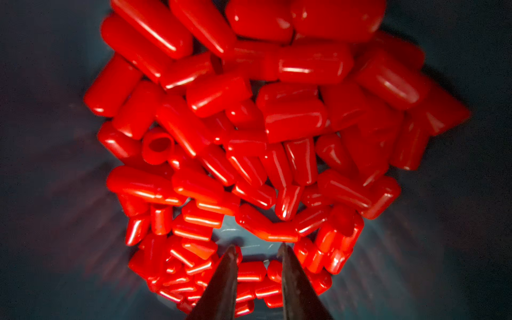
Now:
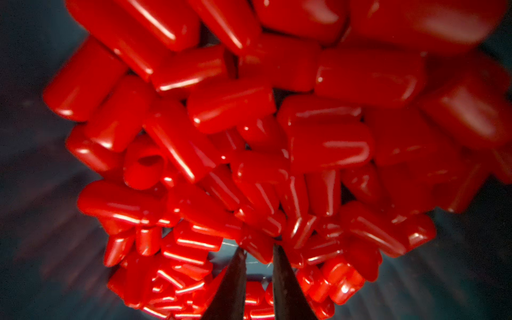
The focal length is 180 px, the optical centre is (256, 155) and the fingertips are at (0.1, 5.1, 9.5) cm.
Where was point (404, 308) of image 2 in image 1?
[391, 273]
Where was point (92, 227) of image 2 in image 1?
[115, 211]
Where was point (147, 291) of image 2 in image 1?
[162, 273]
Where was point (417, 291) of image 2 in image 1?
[399, 254]
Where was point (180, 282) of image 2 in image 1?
[190, 261]
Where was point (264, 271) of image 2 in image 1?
[266, 251]
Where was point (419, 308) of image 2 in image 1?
[403, 271]
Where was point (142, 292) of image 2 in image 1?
[158, 274]
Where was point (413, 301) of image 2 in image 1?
[398, 265]
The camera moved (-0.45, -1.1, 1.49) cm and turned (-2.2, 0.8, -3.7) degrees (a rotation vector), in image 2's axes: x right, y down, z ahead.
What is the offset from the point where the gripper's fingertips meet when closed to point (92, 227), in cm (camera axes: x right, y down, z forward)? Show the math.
Same point in image 1: (115, 211)
Lens distortion: small
Corrected for the turn = (115, 211) rotated by (2.2, -0.8, 3.7) degrees = (109, 195)
Parallax in y = 195 - 227 = -32 px
Pixels from centre = 195 - 155 = 40 px
Depth = (focal length × move down - pixels from centre × move ahead) / parallax = (180 × (-1.1) - 40 × 1.49) / (-32) = (-198 - 59.6) / (-32) = -257.6 / (-32) = 8.1 cm
Right of the camera ≈ -7.4 cm
Down from the camera ≈ 3.0 cm
From the fingertips = (right, down, depth) - fingertips = (-7.4, 3.0, 8.1) - (0.1, 5.1, 9.5) = (-7.5, -2.1, -1.4) cm
Between the fingers? no
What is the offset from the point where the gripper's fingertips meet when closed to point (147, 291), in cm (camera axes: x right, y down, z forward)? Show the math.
Same point in image 1: (162, 273)
Lens distortion: small
Corrected for the turn = (162, 273) rotated by (2.2, -0.8, 3.7) degrees = (154, 258)
Parallax in y = 258 - 291 = -33 px
Pixels from centre = 258 - 155 = 103 px
Depth = (focal length × move down - pixels from centre × move ahead) / parallax = (180 × (-1.1) - 103 × 1.49) / (-33) = (-198 - 153.47) / (-33) = -351.47 / (-33) = 10.7 cm
Right of the camera ≈ -6.6 cm
Down from the camera ≈ 7.6 cm
From the fingertips = (right, down, depth) - fingertips = (-6.6, 7.6, 10.7) - (0.1, 5.1, 9.5) = (-6.7, 2.5, 1.2) cm
Between the fingers? no
